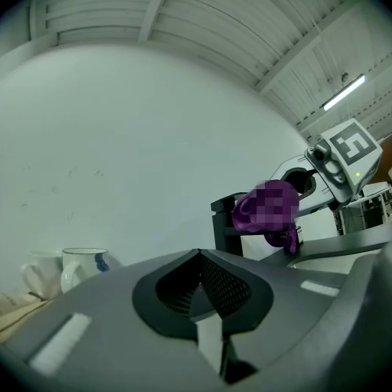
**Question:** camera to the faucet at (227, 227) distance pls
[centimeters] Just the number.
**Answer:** 21.2

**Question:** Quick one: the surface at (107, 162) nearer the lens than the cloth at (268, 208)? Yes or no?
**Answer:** No

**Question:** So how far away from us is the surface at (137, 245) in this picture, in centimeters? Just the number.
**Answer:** 20.5

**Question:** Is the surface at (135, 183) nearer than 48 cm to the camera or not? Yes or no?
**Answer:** Yes

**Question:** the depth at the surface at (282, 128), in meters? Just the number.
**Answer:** 1.070

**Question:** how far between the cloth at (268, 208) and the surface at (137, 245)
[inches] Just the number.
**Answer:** 9.2

